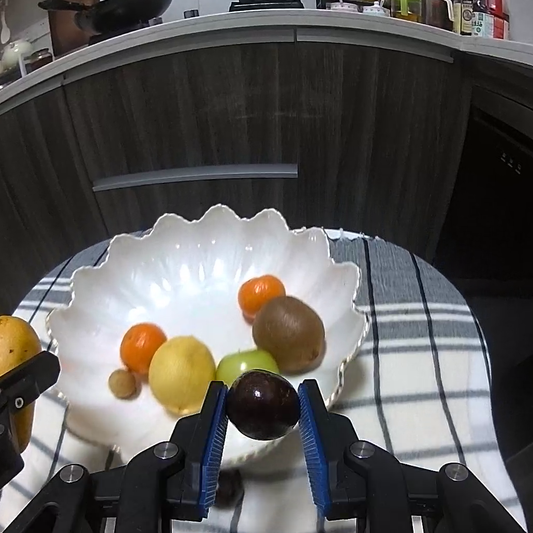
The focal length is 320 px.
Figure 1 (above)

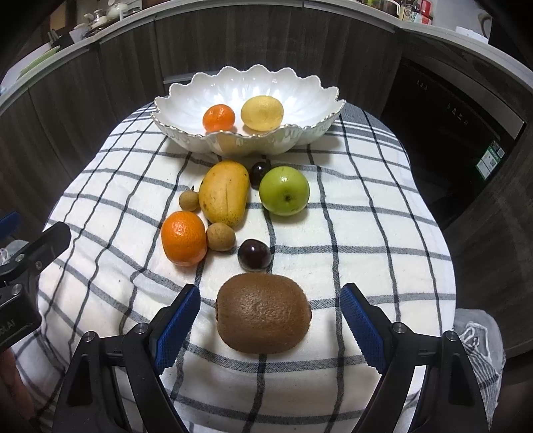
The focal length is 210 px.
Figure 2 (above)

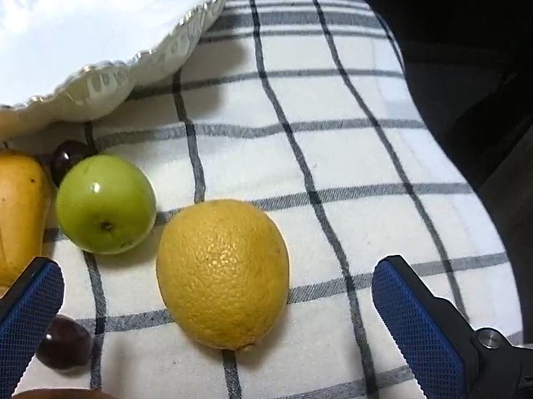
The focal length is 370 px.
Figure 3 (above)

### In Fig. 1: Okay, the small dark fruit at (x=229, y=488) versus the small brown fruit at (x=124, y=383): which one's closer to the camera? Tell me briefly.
The small dark fruit, I think.

